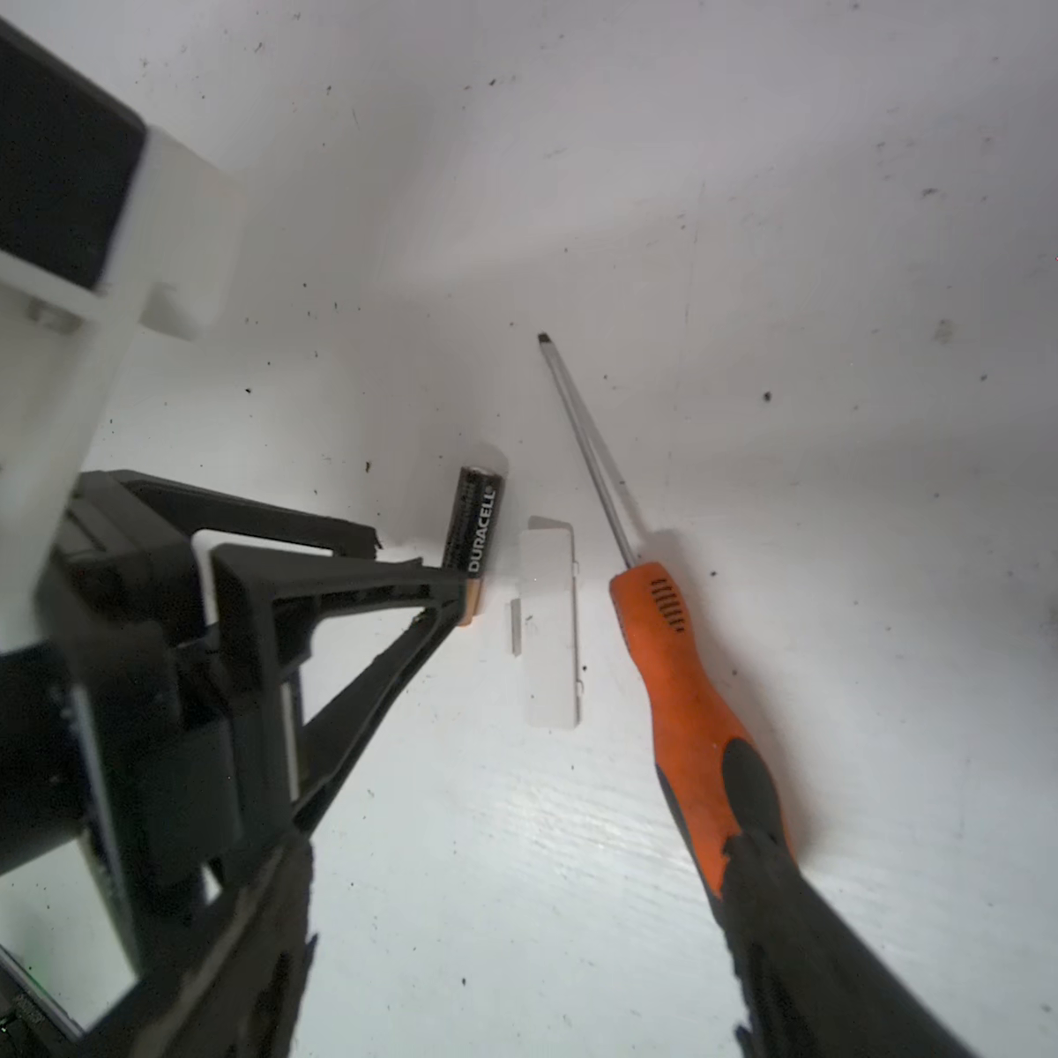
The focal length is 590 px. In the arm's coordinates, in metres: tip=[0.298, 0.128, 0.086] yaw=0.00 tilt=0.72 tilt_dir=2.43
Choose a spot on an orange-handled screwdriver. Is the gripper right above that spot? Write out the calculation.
Orange-handled screwdriver: at (721, 791)
Going straight down, the gripper lands at: (648, 743)
Error right in the picture ~ 0.019 m
Error up in the picture ~ -0.005 m
Picture right, in the arm's axes = (cos(yaw), sin(yaw)) = (cos(0.00), sin(0.00)) = (1.000, 0.000)
Picture up, in the arm's axes = (-sin(yaw), cos(yaw)) = (0.000, 1.000)
Move = error right * picture right + error up * picture up = 0.019 * (1.000, 0.000) + (-0.005) * (0.000, 1.000) = (0.019, -0.005) m
New position = tip + move = (0.298, 0.128) + (0.019, -0.005) = (0.317, 0.123) m
Length of the move = sqrt(0.019**2 + (-0.005)**2) = 0.01965 m
Lined up (within 0.02 m)? 0.01965 < 0.02, so yes
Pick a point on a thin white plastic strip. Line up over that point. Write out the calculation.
Thin white plastic strip: at (544, 545)
Going straight down, the gripper lands at: (648, 743)
Error right in the picture ~ -0.043 m
Error up in the picture ~ 0.043 m
Picture right, in the arm's axes = (cos(yaw), sin(yaw)) = (cos(0.00), sin(0.00)) = (1.000, 0.000)
Picture up, in the arm's axes = (-sin(yaw), cos(yaw)) = (0.000, 1.000)
Move = error right * picture right + error up * picture up = -0.043 * (1.000, 0.000) + 0.043 * (0.000, 1.000) = (-0.043, 0.043) m
New position = tip + move = (0.298, 0.128) + (-0.043, 0.043) = (0.255, 0.171) m
Length of the move = sqrt((-0.043)**2 + 0.043**2) = 0.061 m
Already lined up (within 0.02 m)? 0.061 >= 0.02, so no
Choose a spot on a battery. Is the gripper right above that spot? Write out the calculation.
Battery: at (480, 482)
Going straight down, the gripper lands at: (648, 743)
Error right in the picture ~ -0.062 m
Error up in the picture ~ 0.062 m
Picture right, in the arm's axes = (cos(yaw), sin(yaw)) = (cos(0.00), sin(0.00)) = (1.000, 0.000)
Picture up, in the arm's axes = (-sin(yaw), cos(yaw)) = (0.000, 1.000)
Move = error right * picture right + error up * picture up = -0.062 * (1.000, 0.000) + 0.062 * (0.000, 1.000) = (-0.062, 0.062) m
New position = tip + move = (0.298, 0.128) + (-0.062, 0.062) = (0.236, 0.190) m
Length of the move = sqrt((-0.062)**2 + 0.062**2) = 0.088 m
Lined up (within 0.02 m)? 0.088 >= 0.02, so no
